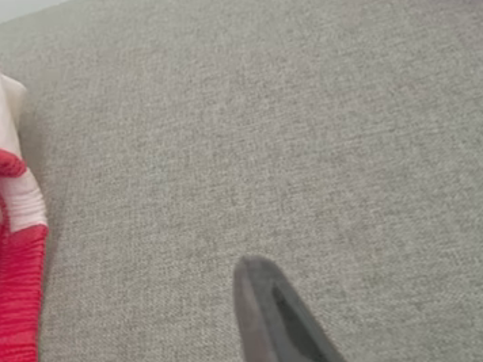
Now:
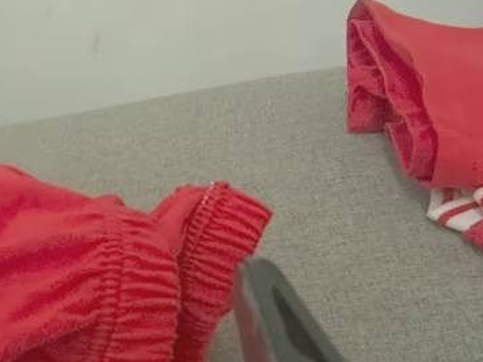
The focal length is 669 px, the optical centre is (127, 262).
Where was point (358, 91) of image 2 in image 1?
out of view
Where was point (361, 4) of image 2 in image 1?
out of view
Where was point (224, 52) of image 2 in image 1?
out of view
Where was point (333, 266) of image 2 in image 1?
[392, 65]
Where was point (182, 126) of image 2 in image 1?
out of view
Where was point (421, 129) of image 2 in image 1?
out of view
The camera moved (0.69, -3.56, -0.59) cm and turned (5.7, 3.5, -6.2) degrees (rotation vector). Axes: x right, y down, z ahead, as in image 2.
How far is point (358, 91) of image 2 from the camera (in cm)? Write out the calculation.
Same point in image 1: out of view, so can't triangulate
Depth: about 31.6 cm
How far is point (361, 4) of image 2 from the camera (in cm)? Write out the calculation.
Same point in image 1: out of view, so can't triangulate
Depth: about 34.7 cm
